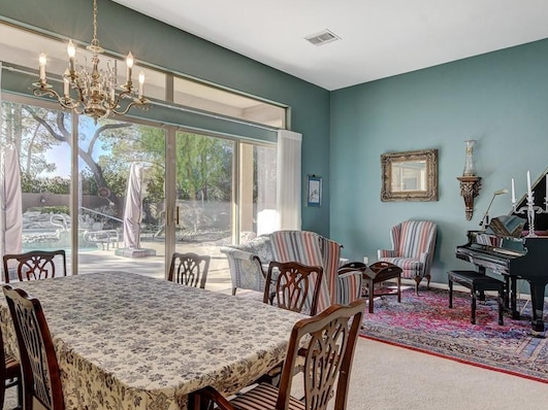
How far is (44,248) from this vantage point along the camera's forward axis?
366 centimetres

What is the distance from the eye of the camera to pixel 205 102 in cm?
523

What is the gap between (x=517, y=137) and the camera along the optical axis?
5.32 m

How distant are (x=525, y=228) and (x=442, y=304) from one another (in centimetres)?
136

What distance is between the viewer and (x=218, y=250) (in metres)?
5.48

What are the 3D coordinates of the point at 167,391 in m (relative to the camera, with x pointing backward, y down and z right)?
(-1.07, 0.54, -0.31)

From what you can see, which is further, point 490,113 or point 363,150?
point 363,150

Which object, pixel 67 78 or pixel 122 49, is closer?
pixel 67 78

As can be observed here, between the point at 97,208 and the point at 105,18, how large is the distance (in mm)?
2047

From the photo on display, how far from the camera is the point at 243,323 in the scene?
1670mm

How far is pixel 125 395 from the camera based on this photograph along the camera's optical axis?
1125 millimetres

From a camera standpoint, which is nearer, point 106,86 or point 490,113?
point 106,86

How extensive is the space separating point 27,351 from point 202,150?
13.0 ft

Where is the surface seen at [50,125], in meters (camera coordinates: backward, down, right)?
(-3.69, -0.80, -2.24)

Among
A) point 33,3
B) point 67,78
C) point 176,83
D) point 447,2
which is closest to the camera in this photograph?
point 67,78

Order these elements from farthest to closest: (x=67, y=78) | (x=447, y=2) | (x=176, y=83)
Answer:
(x=176, y=83), (x=447, y=2), (x=67, y=78)

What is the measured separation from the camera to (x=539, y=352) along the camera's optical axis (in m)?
3.24

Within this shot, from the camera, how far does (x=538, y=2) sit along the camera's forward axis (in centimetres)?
413

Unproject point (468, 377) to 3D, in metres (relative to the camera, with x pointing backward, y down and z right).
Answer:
(-2.77, 1.26, 1.41)

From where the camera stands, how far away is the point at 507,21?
455cm

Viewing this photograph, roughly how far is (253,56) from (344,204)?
3164 millimetres

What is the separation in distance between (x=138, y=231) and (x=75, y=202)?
2.73 feet

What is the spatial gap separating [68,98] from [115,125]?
1.95m
